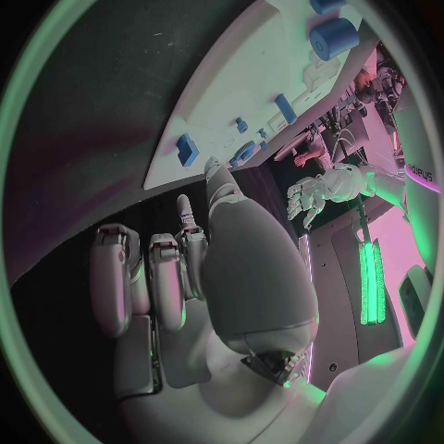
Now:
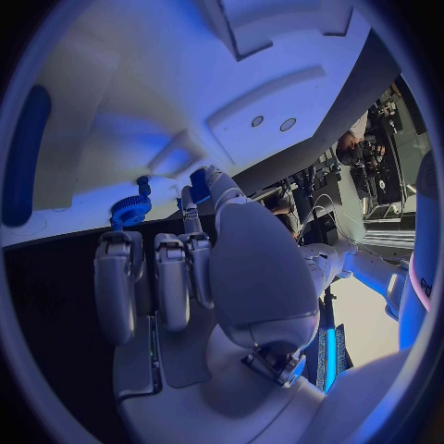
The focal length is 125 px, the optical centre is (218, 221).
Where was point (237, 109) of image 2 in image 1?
[298, 103]
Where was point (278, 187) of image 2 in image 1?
[307, 132]
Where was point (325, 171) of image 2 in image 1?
[348, 109]
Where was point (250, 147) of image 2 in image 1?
[299, 113]
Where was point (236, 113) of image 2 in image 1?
[298, 104]
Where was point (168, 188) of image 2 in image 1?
[260, 140]
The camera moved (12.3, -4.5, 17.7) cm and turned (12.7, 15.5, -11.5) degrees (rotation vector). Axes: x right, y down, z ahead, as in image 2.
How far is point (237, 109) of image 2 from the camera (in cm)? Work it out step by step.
Same point in image 1: (298, 103)
Lens distortion: too large to triangulate
Depth by eye ~ 8.2 cm
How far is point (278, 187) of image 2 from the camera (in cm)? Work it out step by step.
Same point in image 1: (307, 132)
Lens distortion: too large to triangulate
Depth by eye ~ 139.6 cm
